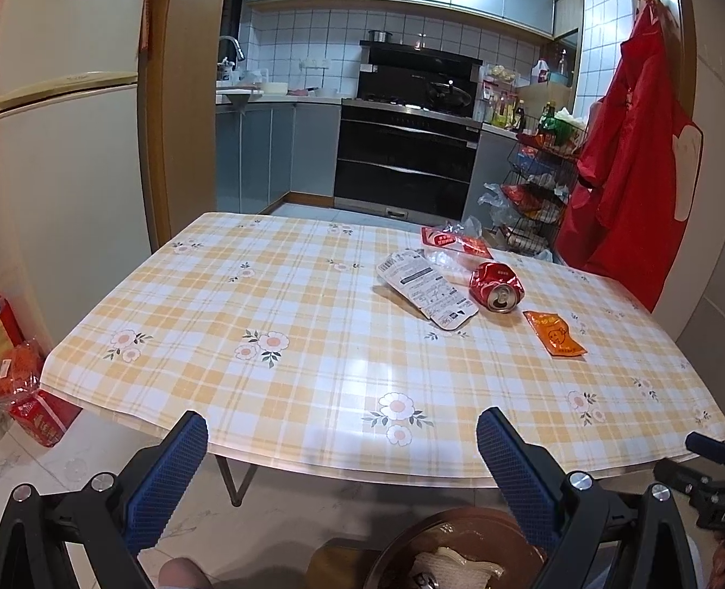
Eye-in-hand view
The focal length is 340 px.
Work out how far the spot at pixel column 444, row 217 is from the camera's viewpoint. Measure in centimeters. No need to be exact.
226 cm
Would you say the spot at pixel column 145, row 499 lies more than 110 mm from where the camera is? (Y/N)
N
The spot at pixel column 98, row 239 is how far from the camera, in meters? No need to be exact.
0.71 m
